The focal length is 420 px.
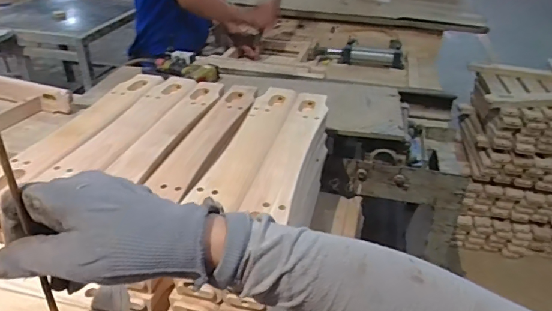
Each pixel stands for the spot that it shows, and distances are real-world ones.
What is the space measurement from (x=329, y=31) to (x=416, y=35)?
0.360 metres

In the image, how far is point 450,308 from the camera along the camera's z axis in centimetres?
27.5

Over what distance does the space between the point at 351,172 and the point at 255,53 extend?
2.572 feet

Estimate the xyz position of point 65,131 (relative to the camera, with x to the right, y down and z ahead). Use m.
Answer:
(-0.357, -0.040, 0.715)

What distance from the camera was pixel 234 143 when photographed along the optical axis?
70.4 cm

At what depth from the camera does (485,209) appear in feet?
5.501

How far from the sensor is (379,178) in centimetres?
103.9

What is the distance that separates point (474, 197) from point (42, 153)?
1.532 m

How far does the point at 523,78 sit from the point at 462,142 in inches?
13.60

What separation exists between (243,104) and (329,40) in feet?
3.692

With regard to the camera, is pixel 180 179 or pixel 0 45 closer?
pixel 180 179

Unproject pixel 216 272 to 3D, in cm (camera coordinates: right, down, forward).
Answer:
(-3.6, 7.0, 25.2)

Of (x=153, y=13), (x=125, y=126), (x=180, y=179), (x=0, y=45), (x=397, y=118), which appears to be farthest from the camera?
(x=0, y=45)

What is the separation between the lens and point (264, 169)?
63.8 centimetres

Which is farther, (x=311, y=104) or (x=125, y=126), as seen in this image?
(x=311, y=104)

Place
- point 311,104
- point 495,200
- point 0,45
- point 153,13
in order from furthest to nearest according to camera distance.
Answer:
point 0,45 → point 495,200 → point 153,13 → point 311,104

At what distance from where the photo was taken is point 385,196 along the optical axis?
3.487 ft

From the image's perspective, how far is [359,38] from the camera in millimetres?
1752

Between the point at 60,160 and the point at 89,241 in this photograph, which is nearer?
the point at 89,241

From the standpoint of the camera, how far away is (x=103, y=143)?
69.9 centimetres

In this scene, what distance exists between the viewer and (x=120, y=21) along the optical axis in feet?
8.663

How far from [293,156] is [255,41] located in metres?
1.030

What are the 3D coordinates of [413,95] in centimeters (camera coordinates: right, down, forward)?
(43.1, -18.7, 132.1)
